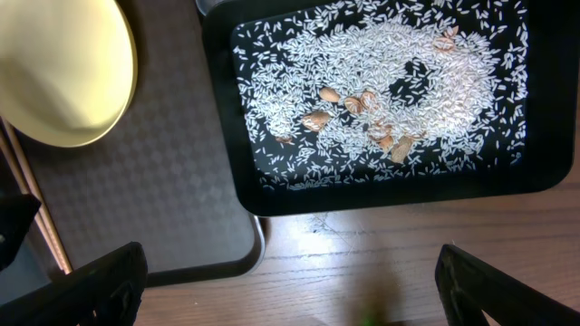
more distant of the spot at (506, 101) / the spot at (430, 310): spot at (430, 310)
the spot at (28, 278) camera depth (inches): 15
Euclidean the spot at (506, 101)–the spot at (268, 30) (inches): 9
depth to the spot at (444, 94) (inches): 10
